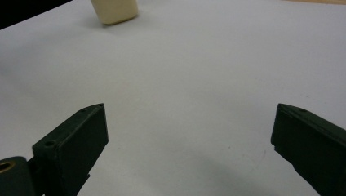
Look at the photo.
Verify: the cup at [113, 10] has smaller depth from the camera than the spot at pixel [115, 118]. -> No
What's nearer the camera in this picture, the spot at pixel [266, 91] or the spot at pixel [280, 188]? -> The spot at pixel [280, 188]
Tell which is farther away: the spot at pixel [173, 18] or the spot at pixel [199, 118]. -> The spot at pixel [173, 18]
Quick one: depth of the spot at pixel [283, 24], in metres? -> 0.268 m
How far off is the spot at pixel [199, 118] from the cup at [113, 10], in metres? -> 0.283 m
